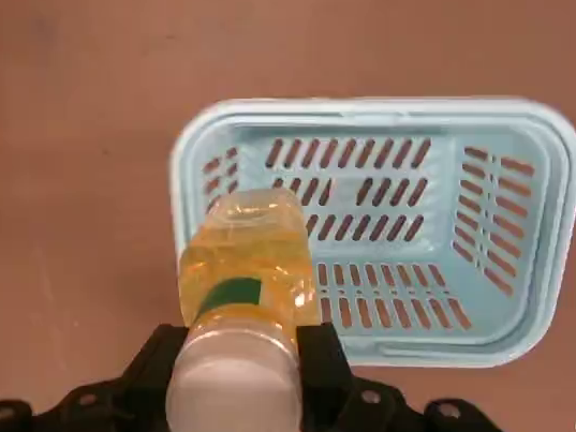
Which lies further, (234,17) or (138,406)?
(234,17)

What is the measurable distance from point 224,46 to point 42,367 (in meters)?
0.536

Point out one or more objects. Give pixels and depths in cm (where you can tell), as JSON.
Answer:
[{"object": "juice bottle", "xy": [246, 271]}, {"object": "basket", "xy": [378, 164], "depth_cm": 50.4}]

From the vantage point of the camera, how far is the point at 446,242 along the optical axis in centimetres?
51.7

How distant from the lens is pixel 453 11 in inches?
17.78

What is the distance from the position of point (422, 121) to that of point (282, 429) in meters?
0.265

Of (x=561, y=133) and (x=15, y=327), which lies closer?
(x=561, y=133)

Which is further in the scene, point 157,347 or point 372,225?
point 372,225

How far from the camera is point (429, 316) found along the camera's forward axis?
0.424 meters

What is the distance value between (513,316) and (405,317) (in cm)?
9.5

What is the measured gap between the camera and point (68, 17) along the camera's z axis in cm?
45.9

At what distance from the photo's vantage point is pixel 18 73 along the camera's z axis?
0.479 m

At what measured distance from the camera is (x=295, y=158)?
0.502 meters

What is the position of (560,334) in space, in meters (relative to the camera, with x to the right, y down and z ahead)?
(0.369, 0.161, 0.574)

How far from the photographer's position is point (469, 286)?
0.451 meters

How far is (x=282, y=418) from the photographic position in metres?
0.107

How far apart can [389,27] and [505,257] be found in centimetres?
27.2

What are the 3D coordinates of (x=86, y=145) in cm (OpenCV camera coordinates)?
(-25.1, -8.8, 50.4)
